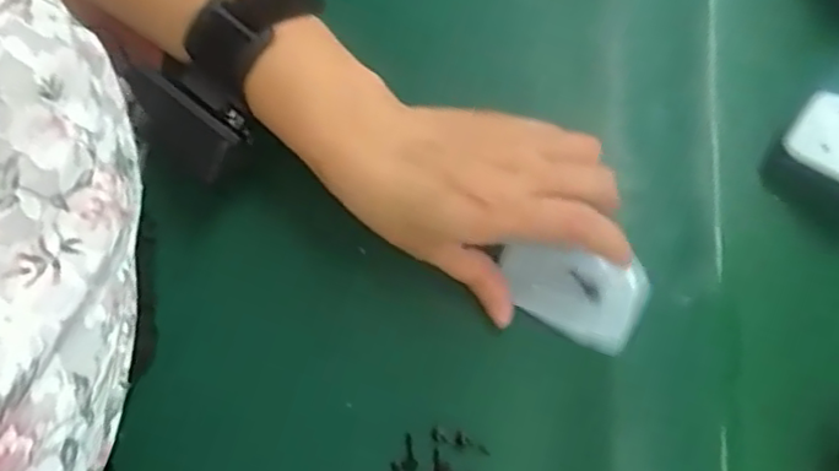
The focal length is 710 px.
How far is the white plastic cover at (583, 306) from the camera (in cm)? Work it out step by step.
Edge pixels: (498, 264), (649, 285)
Physical span ≈ 7.5 cm
Span in the image = sqrt((649 - 498)^2 + (285 - 264)^2) = 152 px
Distance = focal length * physical span / span in the image = 710 * 7.5 / 152 = 35.0 cm
